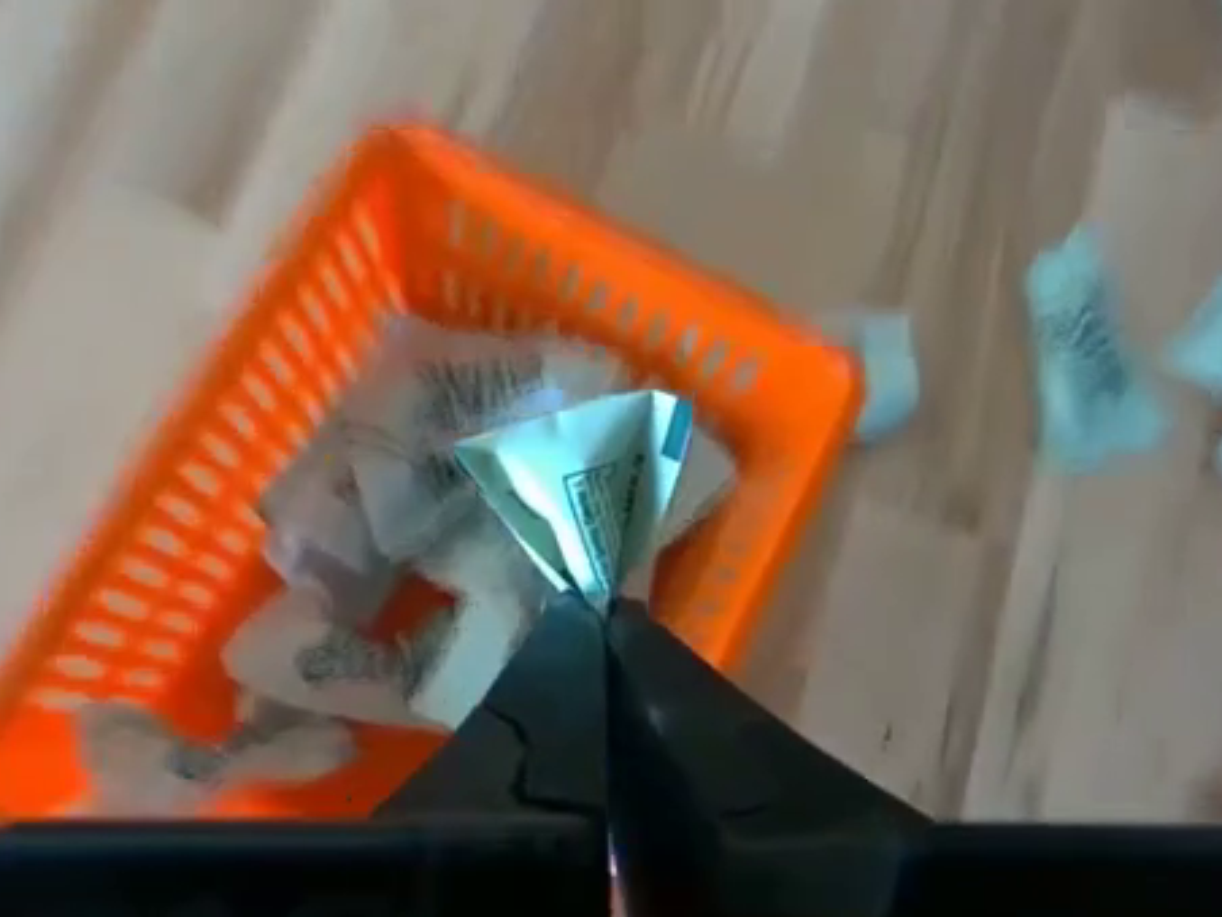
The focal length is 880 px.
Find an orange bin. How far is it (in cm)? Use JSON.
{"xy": [431, 239], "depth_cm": 19.9}
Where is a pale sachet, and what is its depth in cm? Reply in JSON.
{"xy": [1104, 420], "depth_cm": 23.4}
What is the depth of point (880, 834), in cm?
4.0
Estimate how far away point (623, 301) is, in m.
0.187
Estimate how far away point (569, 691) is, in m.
0.080
